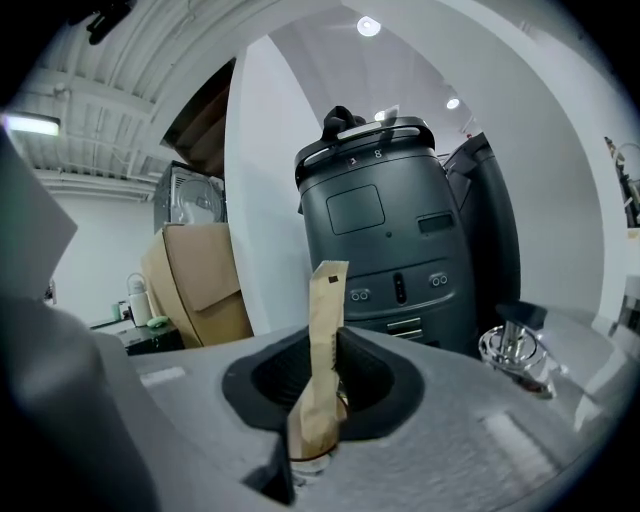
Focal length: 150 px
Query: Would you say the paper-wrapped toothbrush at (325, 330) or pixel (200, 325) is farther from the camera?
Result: pixel (200, 325)
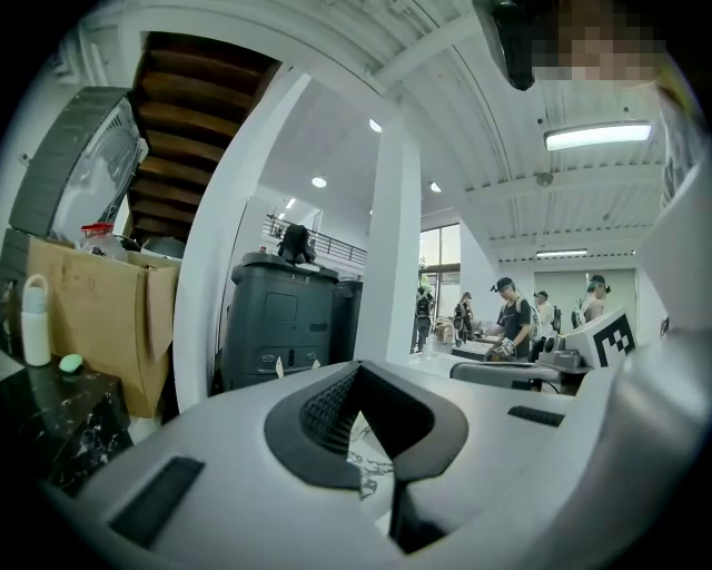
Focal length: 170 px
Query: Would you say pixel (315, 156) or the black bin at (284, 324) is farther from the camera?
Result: pixel (315, 156)
